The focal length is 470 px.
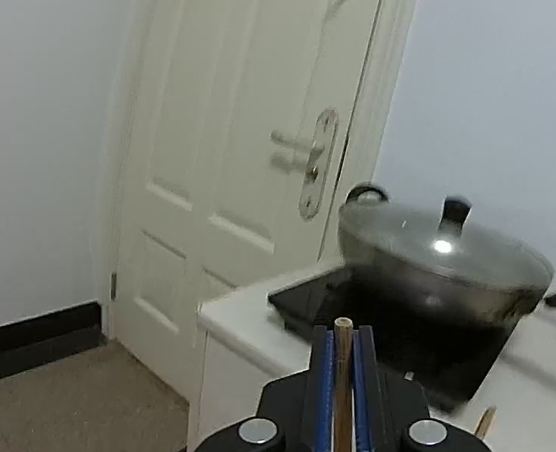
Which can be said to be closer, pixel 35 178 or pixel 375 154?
pixel 375 154

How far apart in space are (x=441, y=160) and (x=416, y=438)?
0.858m

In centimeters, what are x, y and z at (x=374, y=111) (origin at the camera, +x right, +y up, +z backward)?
(19.4, 23.5, -93.2)

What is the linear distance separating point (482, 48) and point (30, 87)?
1.251 metres

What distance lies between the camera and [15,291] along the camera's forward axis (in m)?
1.451

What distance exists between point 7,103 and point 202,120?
0.628 meters

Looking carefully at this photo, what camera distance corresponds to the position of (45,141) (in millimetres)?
1370

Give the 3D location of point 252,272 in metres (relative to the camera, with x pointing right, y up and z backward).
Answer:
(-0.068, -0.120, -1.216)

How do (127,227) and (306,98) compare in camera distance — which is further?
(127,227)

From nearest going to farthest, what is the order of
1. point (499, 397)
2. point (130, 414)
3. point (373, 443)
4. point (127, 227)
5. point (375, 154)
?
point (373, 443), point (499, 397), point (375, 154), point (130, 414), point (127, 227)

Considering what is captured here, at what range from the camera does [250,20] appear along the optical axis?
1122 millimetres

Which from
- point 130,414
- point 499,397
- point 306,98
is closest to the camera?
point 499,397

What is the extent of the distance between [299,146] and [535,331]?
2.044ft

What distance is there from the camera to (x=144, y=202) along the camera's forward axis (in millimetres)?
1482

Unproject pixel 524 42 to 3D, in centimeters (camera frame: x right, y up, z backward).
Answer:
(43.9, 34.0, -72.4)

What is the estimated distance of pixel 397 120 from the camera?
2.988 ft

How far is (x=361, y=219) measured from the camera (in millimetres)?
639

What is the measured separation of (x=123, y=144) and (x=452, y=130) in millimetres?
1099

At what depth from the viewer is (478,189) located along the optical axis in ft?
2.698

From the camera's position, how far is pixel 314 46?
1009mm

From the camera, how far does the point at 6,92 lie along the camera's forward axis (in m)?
1.207

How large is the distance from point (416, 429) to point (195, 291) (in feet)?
4.386

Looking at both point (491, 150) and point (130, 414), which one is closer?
point (491, 150)
